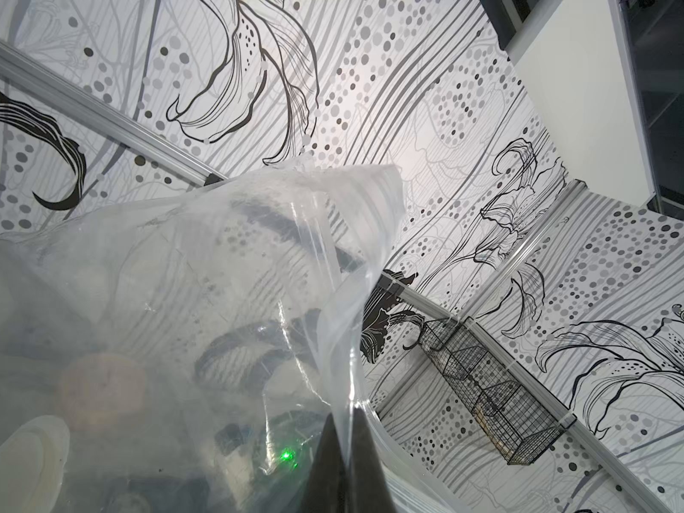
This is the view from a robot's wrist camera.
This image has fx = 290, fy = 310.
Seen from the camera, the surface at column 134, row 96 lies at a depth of 0.427 m.
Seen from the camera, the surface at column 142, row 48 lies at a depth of 0.406 m.
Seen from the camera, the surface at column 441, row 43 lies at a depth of 0.559 m.
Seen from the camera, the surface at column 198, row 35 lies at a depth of 0.423 m.
